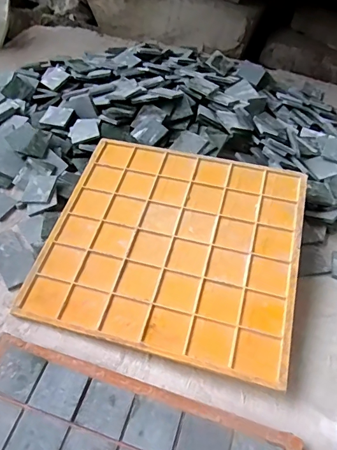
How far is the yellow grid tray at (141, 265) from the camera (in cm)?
55.2
